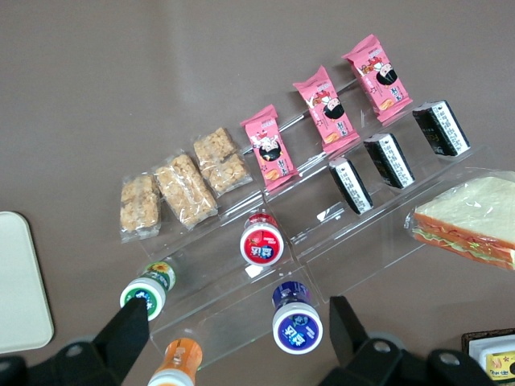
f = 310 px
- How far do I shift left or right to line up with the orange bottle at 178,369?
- Left 3.6 inches.
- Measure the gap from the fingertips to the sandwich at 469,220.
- ~12.1 inches.
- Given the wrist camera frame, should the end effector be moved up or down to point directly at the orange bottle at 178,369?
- Down.
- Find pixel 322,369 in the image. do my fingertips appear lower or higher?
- Higher.
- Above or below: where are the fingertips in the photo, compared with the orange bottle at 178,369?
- Above.
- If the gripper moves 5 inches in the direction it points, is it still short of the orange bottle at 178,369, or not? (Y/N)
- Y.
